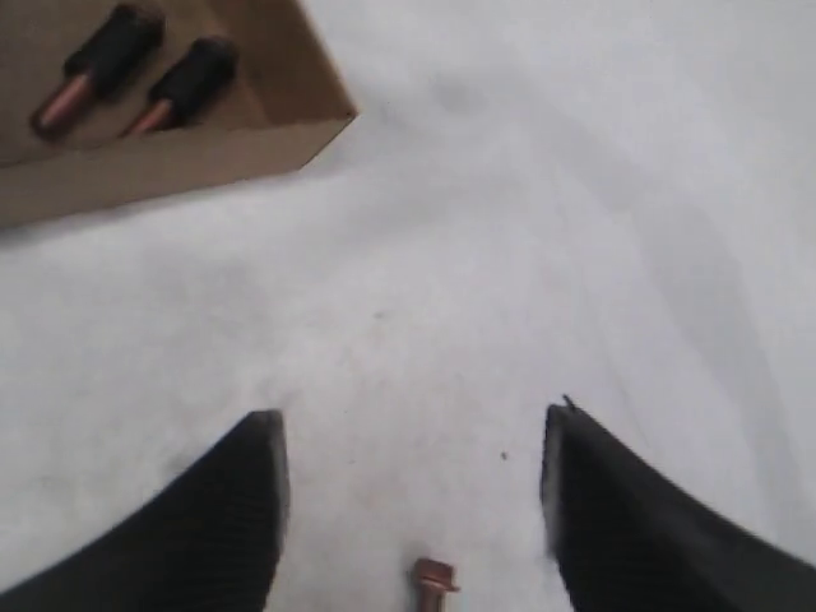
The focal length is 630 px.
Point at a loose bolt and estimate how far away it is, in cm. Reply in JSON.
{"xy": [432, 580], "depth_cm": 25.1}
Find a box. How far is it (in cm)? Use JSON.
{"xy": [166, 160], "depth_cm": 21.8}
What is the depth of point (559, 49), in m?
0.515
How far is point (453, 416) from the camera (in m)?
0.299
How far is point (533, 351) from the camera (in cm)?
35.2
